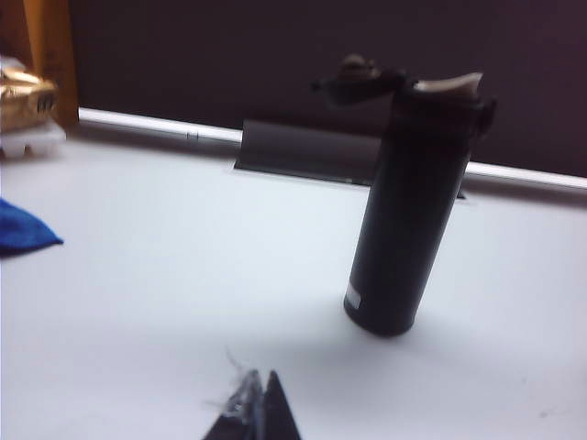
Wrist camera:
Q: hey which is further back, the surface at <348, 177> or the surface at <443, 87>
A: surface at <348, 177>
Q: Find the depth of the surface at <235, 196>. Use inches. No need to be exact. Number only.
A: 22
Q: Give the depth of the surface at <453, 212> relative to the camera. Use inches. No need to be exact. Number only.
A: 25
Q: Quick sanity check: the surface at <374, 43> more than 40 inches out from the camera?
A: no
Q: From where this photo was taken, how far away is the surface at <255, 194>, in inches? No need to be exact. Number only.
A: 23
